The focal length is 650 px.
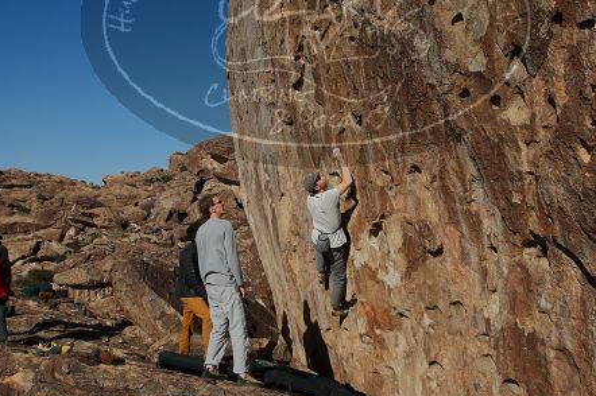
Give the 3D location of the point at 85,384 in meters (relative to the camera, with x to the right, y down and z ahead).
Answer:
(-1.87, 1.64, 5.87)

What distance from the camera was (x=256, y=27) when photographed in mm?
7795

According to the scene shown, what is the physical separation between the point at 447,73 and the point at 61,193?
111 ft

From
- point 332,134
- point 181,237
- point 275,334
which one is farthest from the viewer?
point 181,237

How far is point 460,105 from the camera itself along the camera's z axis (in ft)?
15.8

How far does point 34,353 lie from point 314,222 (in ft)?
10.2

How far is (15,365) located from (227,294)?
2.04m

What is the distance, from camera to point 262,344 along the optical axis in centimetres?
928

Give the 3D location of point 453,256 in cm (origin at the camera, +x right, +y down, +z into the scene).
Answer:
(131, 49, 544)

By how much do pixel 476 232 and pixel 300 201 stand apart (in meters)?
3.25

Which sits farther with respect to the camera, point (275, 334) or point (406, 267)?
point (275, 334)

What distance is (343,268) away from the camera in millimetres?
7200

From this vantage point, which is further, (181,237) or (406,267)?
(181,237)

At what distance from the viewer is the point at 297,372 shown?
7.14 m

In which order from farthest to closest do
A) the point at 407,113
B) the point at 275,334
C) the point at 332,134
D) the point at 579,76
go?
the point at 275,334 > the point at 332,134 > the point at 407,113 > the point at 579,76

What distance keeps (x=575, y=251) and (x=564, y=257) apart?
0.46 ft

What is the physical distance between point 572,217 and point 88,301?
12804 mm

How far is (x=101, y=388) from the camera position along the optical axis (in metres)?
5.83

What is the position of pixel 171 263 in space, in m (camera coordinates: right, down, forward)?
(-2.64, 1.36, 13.80)

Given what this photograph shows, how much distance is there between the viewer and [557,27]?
12.7 feet

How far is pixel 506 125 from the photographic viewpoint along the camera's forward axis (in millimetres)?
4427

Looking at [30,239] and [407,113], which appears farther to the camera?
[30,239]

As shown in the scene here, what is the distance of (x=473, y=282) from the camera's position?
5215mm
